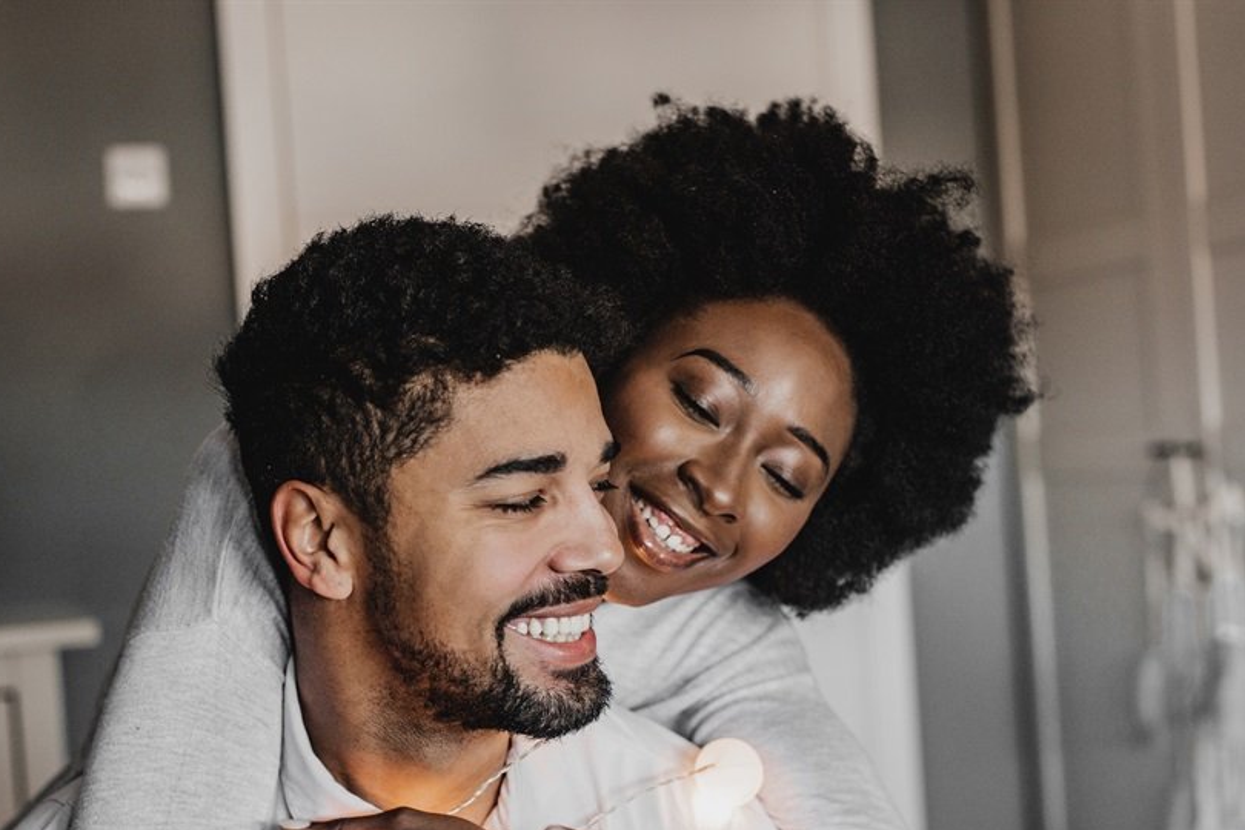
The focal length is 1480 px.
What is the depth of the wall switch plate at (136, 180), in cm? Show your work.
Endpoints: (102, 176), (171, 176)
Physical size ≈ 13.0 cm
Apparent size = 171 - 102 = 69 px
Distance = focal length · physical size / apparent size = 1480 · 13.0 / 69 = 278.8 cm
